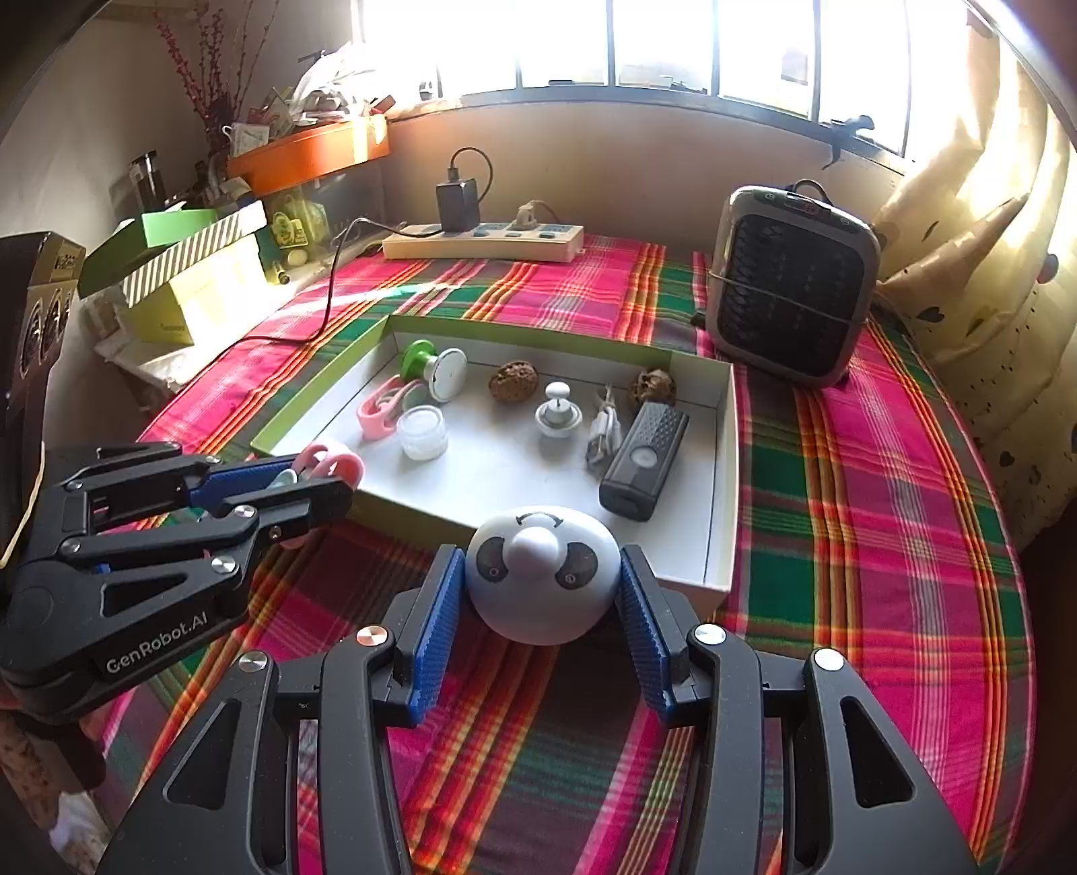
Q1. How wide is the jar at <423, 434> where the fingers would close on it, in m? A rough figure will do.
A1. ~0.03 meters

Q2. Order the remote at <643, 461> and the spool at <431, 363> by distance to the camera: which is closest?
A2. the remote

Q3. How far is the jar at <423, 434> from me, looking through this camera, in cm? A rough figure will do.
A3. ~22 centimeters

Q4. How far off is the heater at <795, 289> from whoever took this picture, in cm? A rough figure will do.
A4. ~22 centimeters

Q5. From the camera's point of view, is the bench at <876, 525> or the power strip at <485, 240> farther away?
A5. the power strip

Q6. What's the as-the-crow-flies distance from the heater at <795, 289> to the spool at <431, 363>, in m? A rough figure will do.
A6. ~0.24 meters

